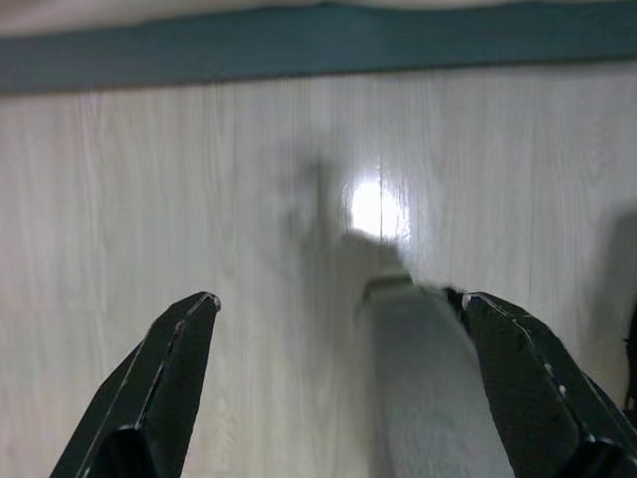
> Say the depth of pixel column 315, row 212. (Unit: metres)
0.547
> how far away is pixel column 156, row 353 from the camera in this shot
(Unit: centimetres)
8.0
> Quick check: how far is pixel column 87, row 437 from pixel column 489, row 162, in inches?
21.3
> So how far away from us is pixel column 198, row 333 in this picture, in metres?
0.096
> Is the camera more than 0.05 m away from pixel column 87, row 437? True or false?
True.
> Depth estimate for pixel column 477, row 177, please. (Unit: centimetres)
53.2
